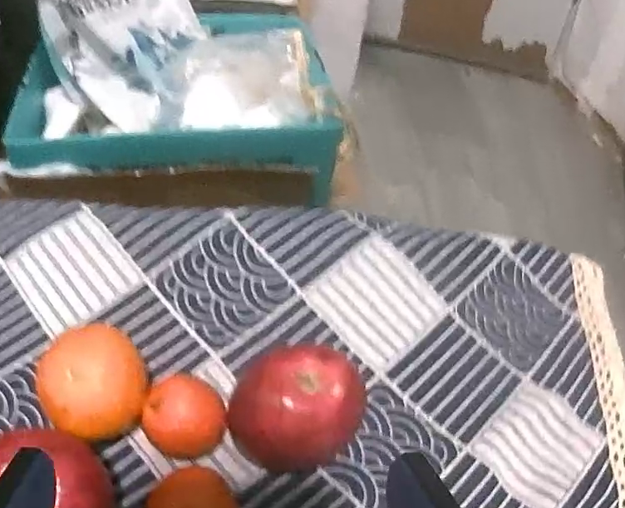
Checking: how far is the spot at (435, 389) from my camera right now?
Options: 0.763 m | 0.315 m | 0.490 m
0.315 m
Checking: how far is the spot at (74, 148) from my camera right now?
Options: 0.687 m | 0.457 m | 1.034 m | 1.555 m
0.457 m
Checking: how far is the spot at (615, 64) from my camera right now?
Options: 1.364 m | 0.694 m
1.364 m
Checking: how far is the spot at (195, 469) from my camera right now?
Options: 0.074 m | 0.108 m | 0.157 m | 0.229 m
0.229 m
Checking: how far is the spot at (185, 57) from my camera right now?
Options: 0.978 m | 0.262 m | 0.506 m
0.506 m
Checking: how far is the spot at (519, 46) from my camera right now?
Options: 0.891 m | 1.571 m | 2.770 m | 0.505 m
1.571 m
